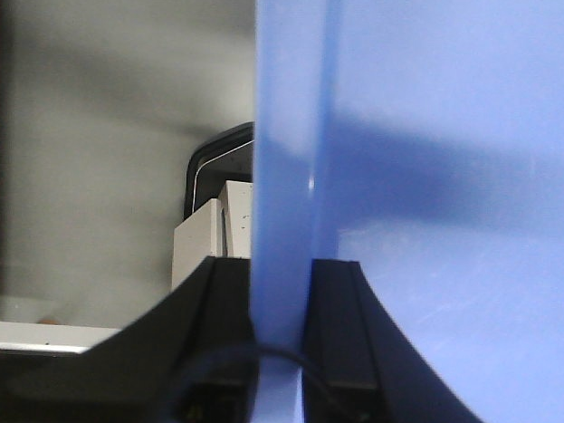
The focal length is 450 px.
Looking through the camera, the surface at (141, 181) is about 100.1 centimeters away.
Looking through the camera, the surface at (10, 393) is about 5.9 centimeters away.
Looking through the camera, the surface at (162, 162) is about 101.2 centimeters away.
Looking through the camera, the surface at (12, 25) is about 89.2 centimeters away.
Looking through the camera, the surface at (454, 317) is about 16.7 centimeters away.
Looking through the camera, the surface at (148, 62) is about 93.6 centimeters away.
